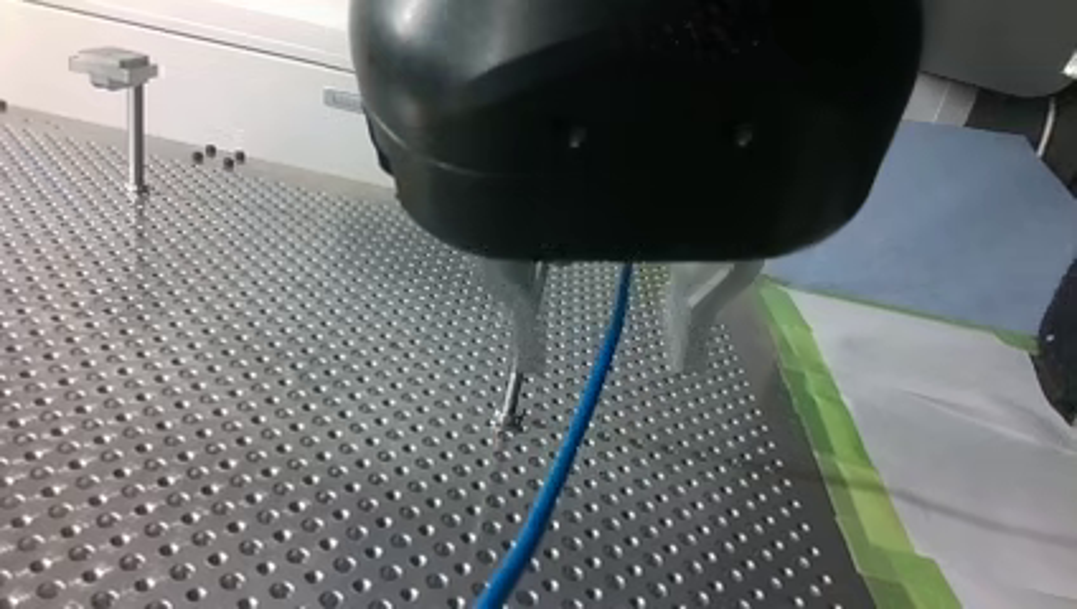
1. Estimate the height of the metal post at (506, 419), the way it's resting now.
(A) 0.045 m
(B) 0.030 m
B
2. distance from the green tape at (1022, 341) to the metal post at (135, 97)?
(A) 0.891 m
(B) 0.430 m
A
